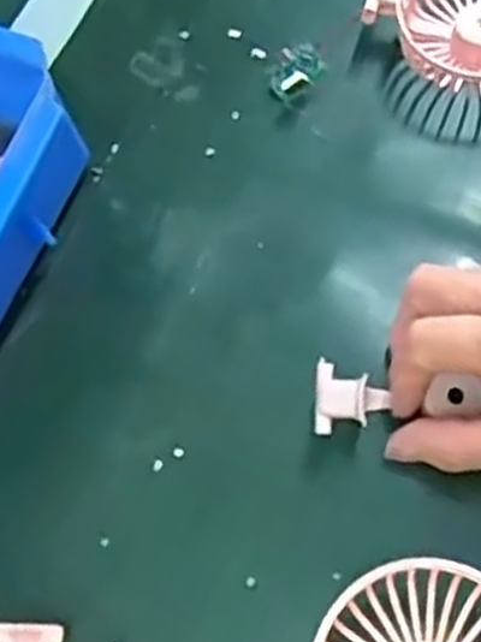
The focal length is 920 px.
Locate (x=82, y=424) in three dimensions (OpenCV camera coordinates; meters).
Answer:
(-0.071, 0.046, 0.433)

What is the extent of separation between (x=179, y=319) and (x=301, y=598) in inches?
5.31

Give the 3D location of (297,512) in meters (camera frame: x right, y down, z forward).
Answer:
(0.025, 0.081, 0.406)

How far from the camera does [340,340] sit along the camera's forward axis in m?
0.43

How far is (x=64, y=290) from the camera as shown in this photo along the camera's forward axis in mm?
454

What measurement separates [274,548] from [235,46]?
262 millimetres

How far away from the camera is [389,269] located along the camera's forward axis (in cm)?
43.8

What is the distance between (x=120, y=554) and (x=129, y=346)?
0.09m

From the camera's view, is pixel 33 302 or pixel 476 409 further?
pixel 33 302

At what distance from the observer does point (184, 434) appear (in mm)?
422

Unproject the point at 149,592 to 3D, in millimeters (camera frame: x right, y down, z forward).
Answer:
(-37, 111, 400)

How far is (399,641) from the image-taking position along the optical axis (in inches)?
14.78

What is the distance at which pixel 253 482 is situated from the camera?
16.25 inches

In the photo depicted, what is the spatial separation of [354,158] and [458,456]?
161mm

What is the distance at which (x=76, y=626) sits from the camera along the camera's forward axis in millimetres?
397

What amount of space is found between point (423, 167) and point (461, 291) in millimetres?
100

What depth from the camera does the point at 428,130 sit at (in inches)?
18.88

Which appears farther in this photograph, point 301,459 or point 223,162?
point 223,162

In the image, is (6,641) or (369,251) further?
(369,251)

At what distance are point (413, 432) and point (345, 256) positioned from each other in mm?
95

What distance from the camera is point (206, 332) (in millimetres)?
436
